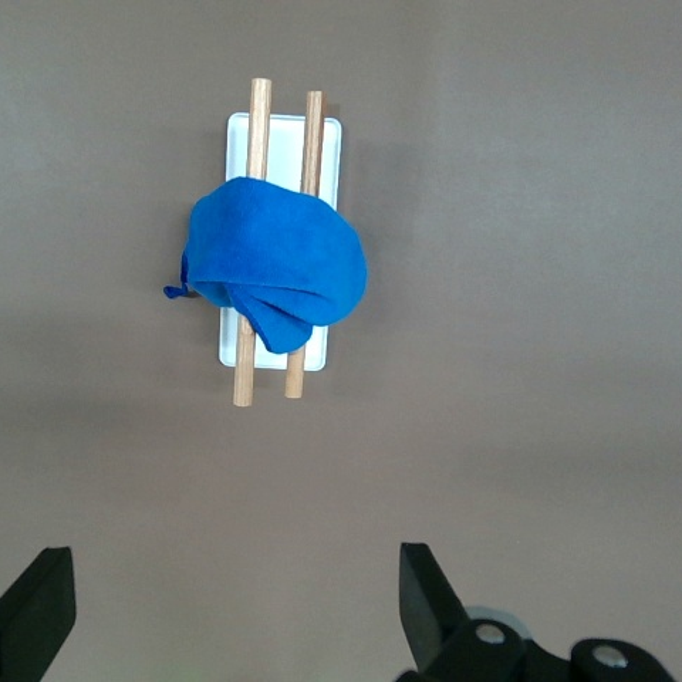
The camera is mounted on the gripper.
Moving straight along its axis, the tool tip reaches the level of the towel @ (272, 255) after 24 cm.
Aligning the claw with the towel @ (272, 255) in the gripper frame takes 1 cm to the right and 11 cm up.
